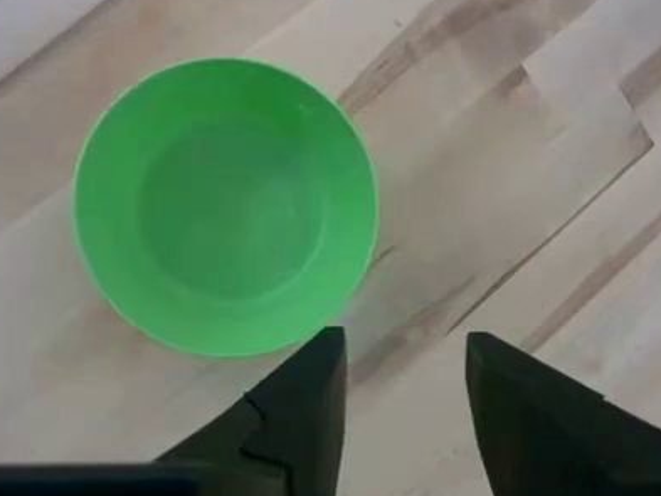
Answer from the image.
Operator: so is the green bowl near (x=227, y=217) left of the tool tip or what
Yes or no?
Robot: yes
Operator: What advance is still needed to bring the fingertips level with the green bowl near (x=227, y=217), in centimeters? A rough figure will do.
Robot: 15
